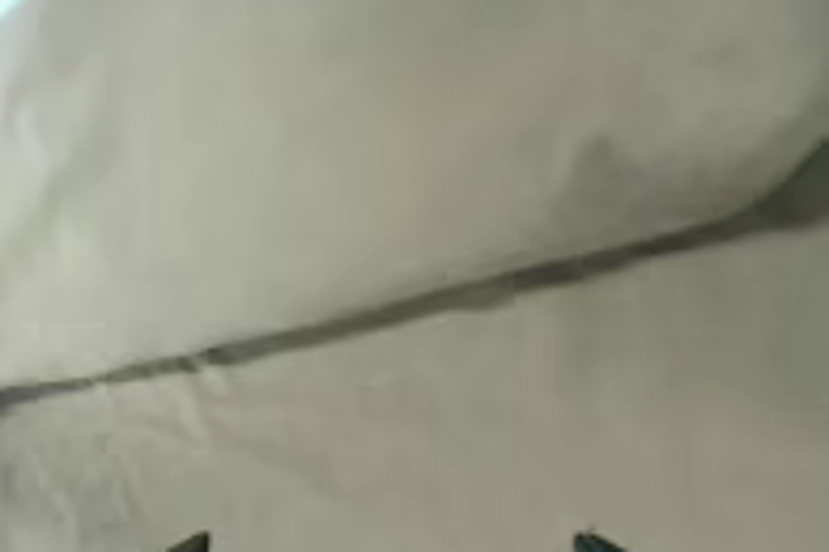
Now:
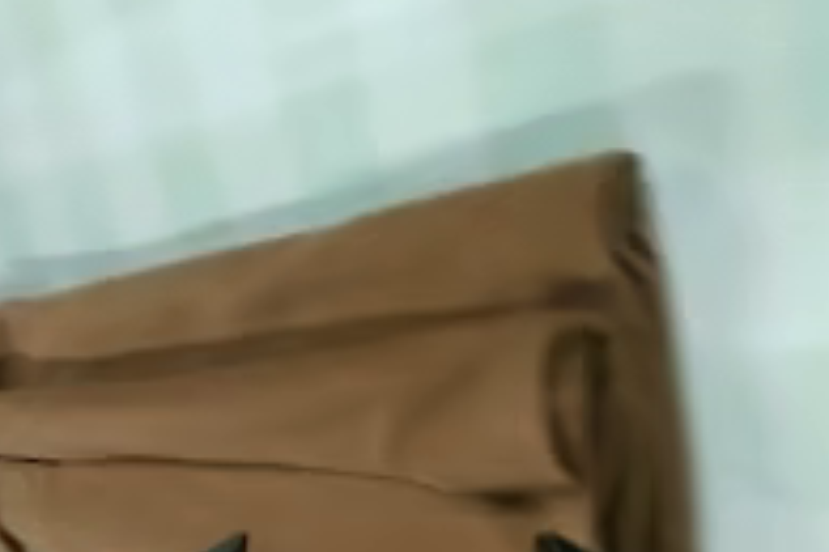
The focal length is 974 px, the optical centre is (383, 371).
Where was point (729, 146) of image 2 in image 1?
out of view
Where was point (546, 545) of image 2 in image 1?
on the gripper
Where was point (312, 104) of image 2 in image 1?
out of view
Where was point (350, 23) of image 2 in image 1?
out of view
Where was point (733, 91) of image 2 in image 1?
out of view
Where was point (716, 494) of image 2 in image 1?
out of view
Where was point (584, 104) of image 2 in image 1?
out of view
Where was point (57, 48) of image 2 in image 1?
out of view
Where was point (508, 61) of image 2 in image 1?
out of view
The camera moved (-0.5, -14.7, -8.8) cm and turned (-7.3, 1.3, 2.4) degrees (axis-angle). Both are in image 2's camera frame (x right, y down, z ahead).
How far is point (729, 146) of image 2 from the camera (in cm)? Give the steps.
Same point in image 1: out of view, so can't triangulate
Estimated depth: about 20.9 cm
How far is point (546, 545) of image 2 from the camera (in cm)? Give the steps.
Same point in image 1: it moves with the camera, so can't triangulate
Estimated depth: about 19.0 cm
